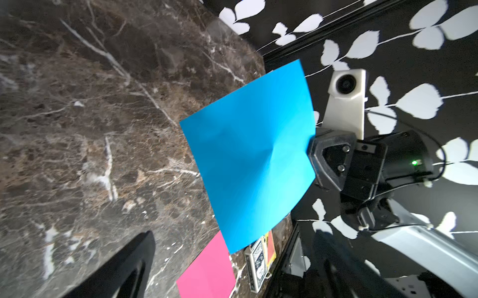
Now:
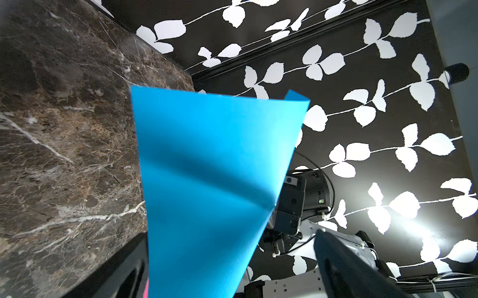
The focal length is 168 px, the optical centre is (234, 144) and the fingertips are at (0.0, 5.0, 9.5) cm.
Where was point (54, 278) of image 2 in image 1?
[166, 208]
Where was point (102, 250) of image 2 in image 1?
[193, 199]
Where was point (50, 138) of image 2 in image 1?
[164, 105]
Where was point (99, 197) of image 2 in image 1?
[192, 157]
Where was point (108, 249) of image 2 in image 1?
[197, 199]
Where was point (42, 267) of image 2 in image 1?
[161, 199]
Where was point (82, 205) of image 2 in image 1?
[182, 160]
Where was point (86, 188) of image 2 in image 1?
[184, 147]
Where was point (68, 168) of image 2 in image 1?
[174, 130]
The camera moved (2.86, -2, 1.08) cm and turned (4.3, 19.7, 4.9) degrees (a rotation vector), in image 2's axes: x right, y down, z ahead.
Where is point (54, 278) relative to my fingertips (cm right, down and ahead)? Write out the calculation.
Match in image 1: (166, 208)
Lens distortion: small
With the camera's turn undone = (166, 208) rotated by (-4.3, -19.7, -4.9) degrees = (88, 251)
Disparity in x = 88 - 54 = 34 px
Pixels from centre = 88 - 234 = -146 px
Depth = (focal length * move right - pixels from centre * move ahead) / disparity = (168 * 2.86 - (-146) * 1.08) / 34 = (480.48 - (-157.68)) / 34 = 638.16 / 34 = 18.8 cm
Right of the camera ~ -20.2 cm
Down from the camera ~ 14.2 cm
From the fingertips = (right, down, depth) - fingertips = (-20.2, 14.2, 18.8) - (0.0, 5.0, 9.5) = (-20.2, 9.2, 9.3) cm
Between the fingers? no
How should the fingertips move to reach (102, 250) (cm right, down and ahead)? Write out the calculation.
Match in image 1: (193, 199)
Lens distortion: small
With the camera's turn undone = (193, 199) rotated by (-4.3, -19.7, -4.9) degrees = (127, 230)
Disparity in x = 127 - 102 = 25 px
Pixels from centre = 127 - 234 = -107 px
Depth = (focal length * move right - pixels from centre * move ahead) / disparity = (168 * 2.86 - (-107) * 1.08) / 25 = (480.48 - (-115.56)) / 25 = 596.04 / 25 = 23.8 cm
Right of the camera ~ -18.7 cm
Down from the camera ~ 14.2 cm
From the fingertips = (right, down, depth) - fingertips = (-18.7, 14.2, 23.8) - (0.0, 5.0, 9.5) = (-18.7, 9.2, 14.3) cm
Between the fingers? no
